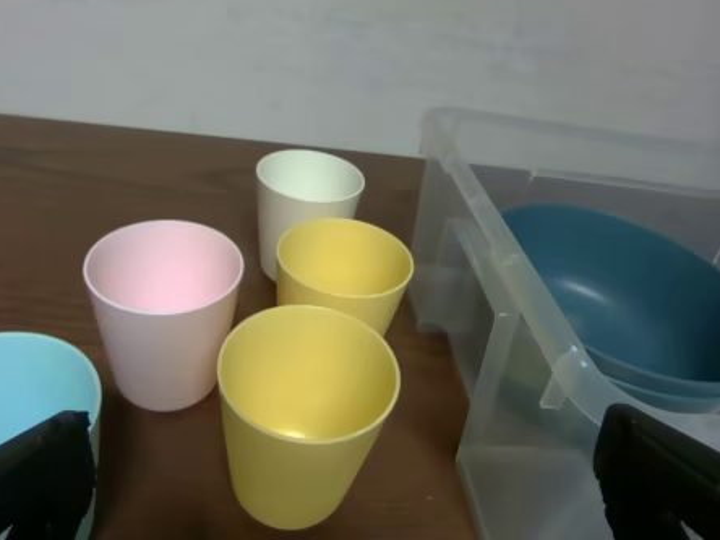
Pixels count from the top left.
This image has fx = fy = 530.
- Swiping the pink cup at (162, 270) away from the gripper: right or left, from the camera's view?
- Left
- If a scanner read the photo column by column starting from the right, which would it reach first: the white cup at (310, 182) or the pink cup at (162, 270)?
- The white cup
